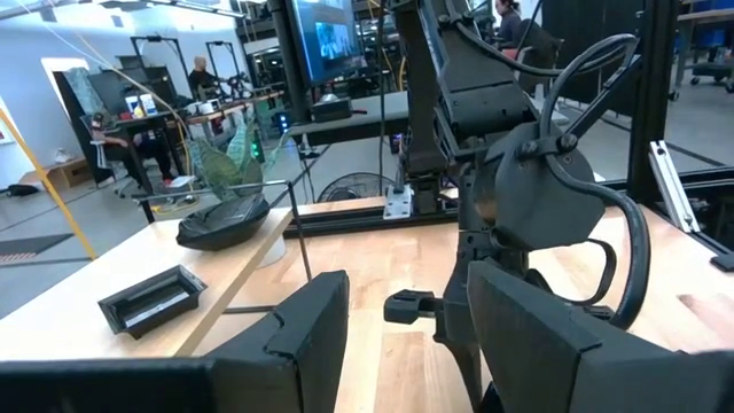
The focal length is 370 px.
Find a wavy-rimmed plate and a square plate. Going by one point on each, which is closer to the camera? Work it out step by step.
Wavy-rimmed plate: at (221, 220), depth ≈ 36.0 cm
Square plate: at (151, 299), depth ≈ 26.0 cm
Comparison: 26.0 < 36.0
Closer: square plate
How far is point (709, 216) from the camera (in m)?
0.62
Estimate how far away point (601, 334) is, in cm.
6.3
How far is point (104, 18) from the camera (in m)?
4.21
